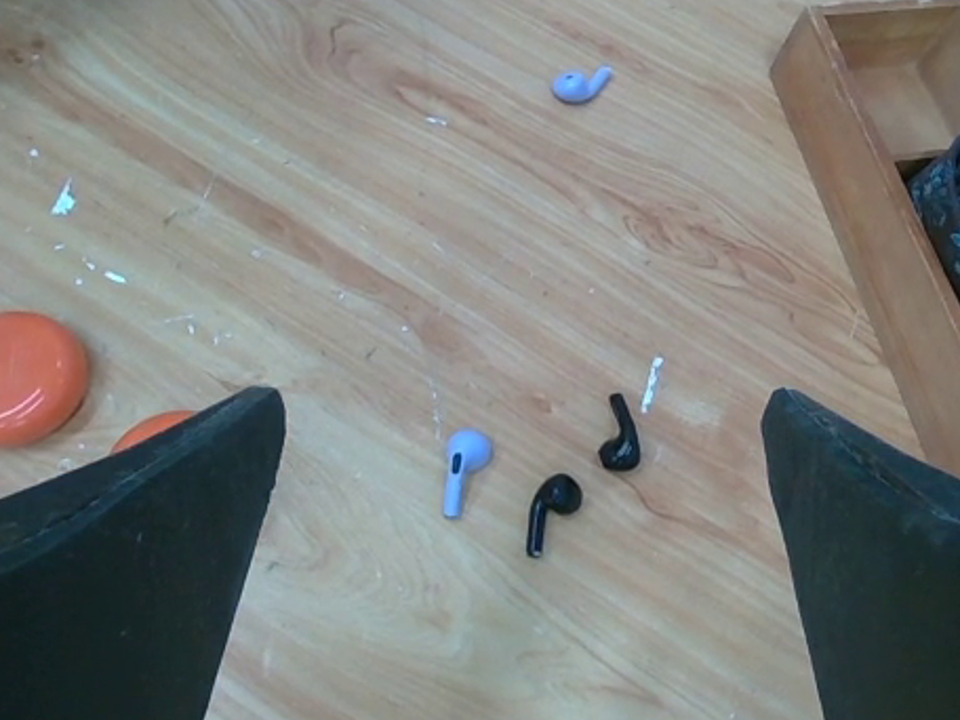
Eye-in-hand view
Gripper needs clearance from the round orange disc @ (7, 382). Right or left?
right
To bring the round orange disc to the black earbud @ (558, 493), should the robot move it toward the left or the right side of the image?
right
The round orange disc won't move. To reach it, does the black earbud go up or down in the image?
up
